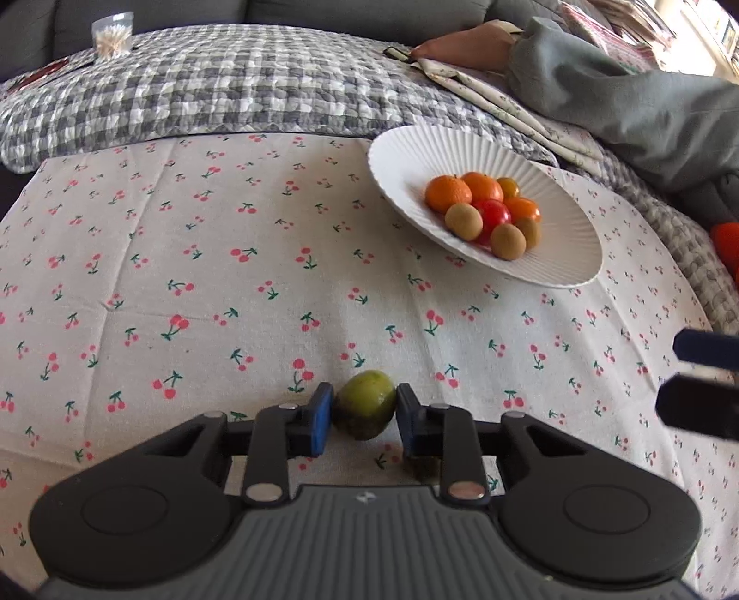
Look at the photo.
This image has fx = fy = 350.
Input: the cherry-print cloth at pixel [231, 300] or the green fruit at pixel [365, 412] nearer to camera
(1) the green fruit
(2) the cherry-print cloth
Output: 1
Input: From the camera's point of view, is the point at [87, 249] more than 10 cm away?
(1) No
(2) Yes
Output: 2
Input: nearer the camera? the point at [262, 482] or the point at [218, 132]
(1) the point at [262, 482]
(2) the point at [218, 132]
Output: 1
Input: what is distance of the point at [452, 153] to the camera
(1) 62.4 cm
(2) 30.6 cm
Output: 2
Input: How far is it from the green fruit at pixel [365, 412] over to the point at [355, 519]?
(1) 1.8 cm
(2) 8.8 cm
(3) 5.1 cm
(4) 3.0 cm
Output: 2
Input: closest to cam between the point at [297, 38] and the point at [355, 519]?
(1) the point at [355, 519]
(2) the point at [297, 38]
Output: 1
